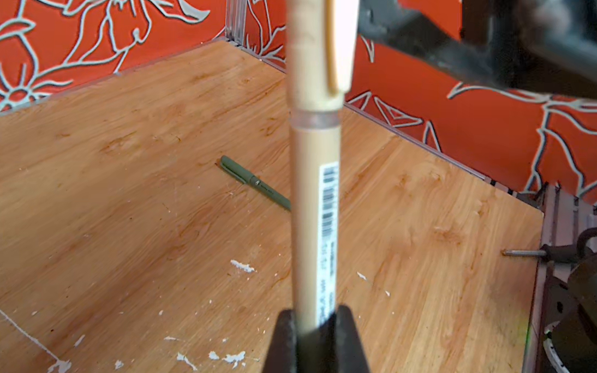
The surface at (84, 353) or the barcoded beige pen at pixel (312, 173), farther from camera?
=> surface at (84, 353)
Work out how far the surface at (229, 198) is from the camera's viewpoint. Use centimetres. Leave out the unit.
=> 50.1
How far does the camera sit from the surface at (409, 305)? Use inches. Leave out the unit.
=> 17.3
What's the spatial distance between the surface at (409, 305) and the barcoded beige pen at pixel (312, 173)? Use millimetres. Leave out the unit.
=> 404
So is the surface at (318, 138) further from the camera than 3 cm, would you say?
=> yes
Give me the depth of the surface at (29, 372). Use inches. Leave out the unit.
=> 13.5
